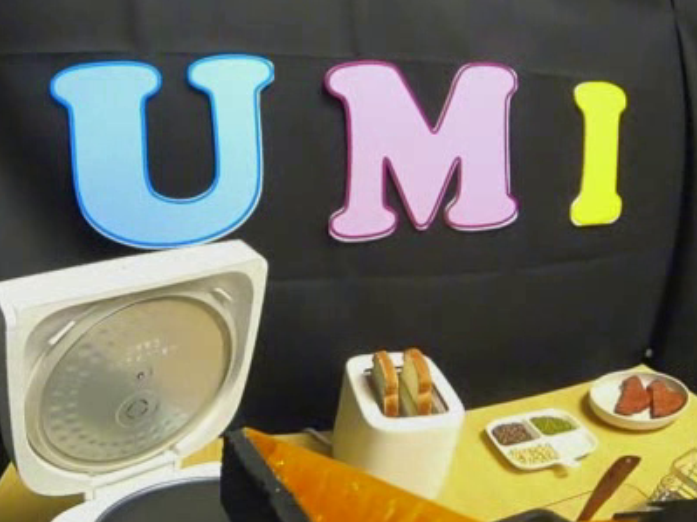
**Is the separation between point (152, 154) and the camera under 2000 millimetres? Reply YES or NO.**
YES

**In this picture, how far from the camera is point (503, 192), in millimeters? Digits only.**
965

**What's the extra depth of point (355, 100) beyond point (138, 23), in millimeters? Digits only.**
138

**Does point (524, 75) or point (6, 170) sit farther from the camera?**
point (524, 75)

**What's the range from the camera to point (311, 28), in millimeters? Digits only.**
806

